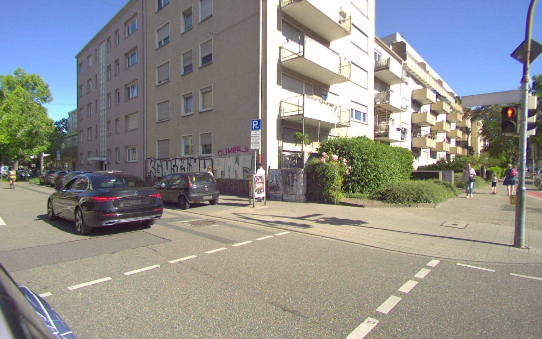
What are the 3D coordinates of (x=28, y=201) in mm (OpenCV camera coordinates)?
(-12028, 1629, 14191)

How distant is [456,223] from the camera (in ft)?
25.8

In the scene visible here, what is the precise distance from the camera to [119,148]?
26612 millimetres

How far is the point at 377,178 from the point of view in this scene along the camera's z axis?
41.9 ft

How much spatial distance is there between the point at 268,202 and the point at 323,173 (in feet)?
9.01

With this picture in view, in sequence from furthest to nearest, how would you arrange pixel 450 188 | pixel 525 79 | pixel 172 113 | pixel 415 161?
pixel 172 113
pixel 415 161
pixel 450 188
pixel 525 79

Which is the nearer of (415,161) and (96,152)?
(415,161)

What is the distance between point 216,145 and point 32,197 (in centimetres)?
1149

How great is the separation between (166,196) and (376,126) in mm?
21302

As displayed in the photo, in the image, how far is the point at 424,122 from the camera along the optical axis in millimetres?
32833

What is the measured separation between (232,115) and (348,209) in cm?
843

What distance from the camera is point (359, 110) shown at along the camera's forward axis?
2171 centimetres

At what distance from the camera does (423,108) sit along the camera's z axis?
120 ft

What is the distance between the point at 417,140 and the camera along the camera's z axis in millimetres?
32211

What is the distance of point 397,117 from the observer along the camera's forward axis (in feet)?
95.8

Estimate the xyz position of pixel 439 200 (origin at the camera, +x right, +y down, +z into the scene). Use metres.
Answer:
(6.81, 1.21, 11.11)

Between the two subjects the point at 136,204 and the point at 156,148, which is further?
the point at 156,148

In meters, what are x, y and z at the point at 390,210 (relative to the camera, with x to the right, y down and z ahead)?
(4.42, 1.44, 10.06)

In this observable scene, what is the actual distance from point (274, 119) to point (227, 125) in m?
3.05

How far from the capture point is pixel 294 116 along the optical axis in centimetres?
1399

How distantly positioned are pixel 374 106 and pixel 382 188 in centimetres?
1235

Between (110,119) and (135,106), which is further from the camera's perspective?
(110,119)

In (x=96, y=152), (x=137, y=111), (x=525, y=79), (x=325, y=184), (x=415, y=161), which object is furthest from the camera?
(x=96, y=152)
